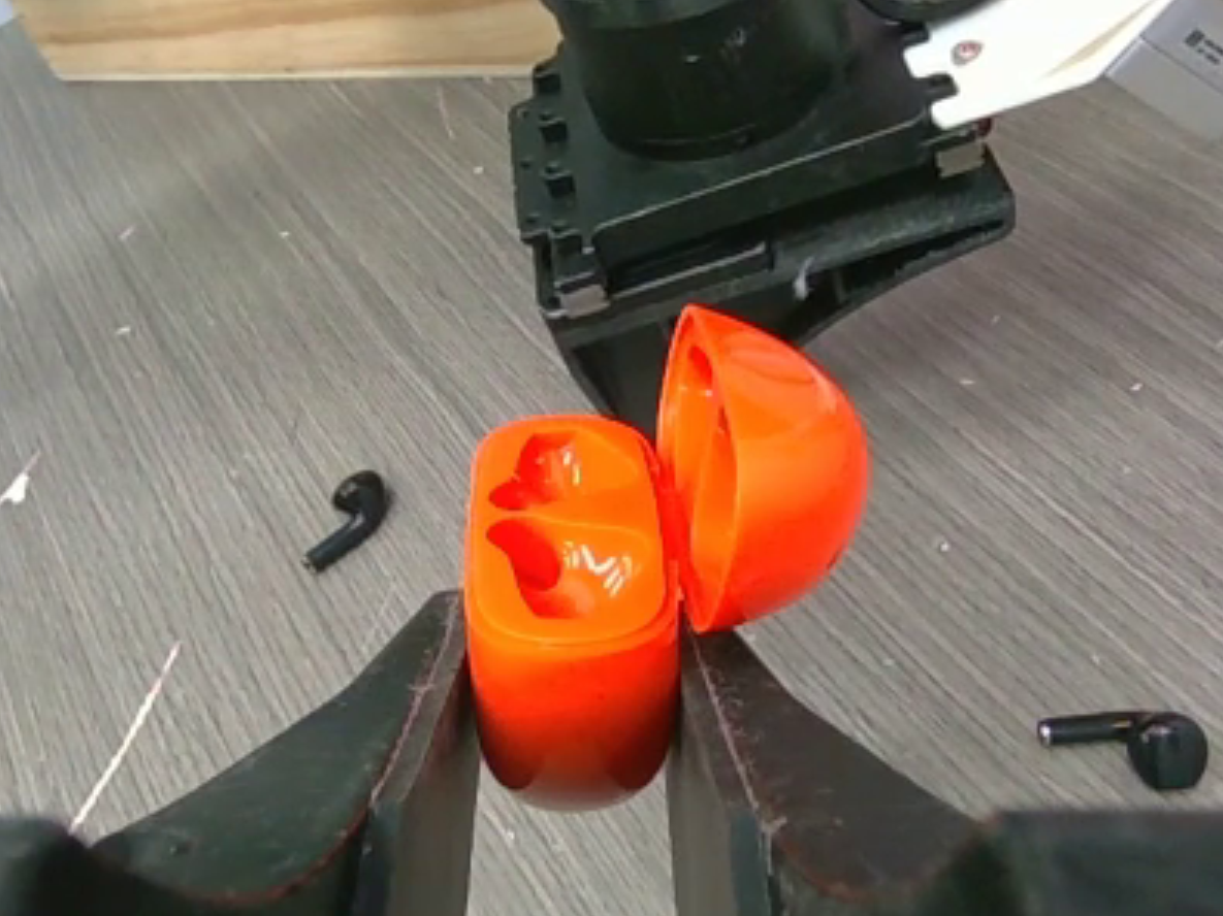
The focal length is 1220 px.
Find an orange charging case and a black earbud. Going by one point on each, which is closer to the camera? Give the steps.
Orange charging case: pixel (602, 533), depth ~ 12.0 cm
Black earbud: pixel (363, 496), depth ~ 33.9 cm
Compare the depths: 12.0 < 33.9
Answer: orange charging case
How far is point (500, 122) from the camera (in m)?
0.449
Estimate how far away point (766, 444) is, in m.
0.108
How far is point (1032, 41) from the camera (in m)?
0.234
